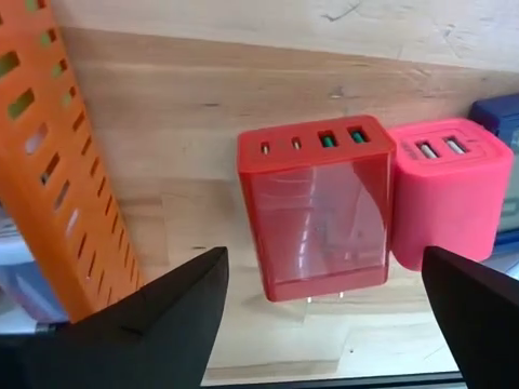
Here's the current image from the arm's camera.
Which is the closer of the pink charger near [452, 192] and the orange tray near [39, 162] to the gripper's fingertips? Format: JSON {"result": "pink charger"}
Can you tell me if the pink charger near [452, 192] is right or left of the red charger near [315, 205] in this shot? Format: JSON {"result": "right"}
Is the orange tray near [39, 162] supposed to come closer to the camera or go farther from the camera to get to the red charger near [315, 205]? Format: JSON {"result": "farther"}
